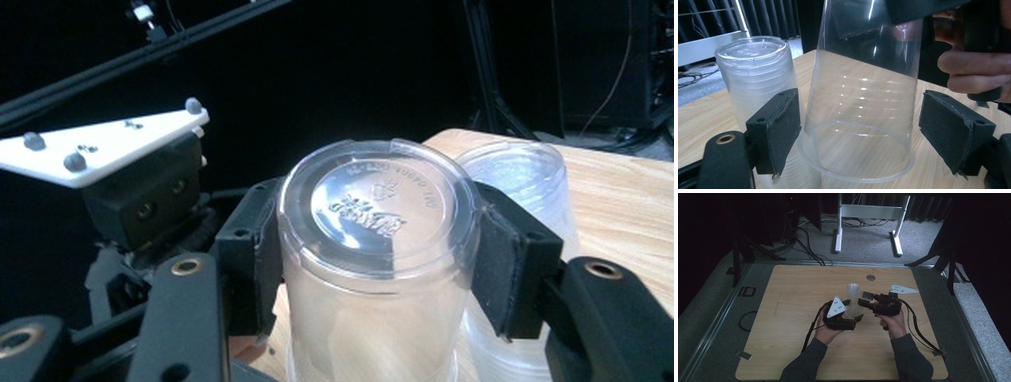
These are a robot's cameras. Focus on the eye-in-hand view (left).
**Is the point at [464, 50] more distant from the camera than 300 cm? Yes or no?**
no

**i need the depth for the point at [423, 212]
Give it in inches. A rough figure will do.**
3 in

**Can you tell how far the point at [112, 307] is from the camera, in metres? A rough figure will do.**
0.15 m

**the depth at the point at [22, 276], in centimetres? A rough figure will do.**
89 cm

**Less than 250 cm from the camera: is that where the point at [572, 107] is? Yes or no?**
yes

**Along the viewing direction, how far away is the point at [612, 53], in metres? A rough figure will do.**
1.24 m

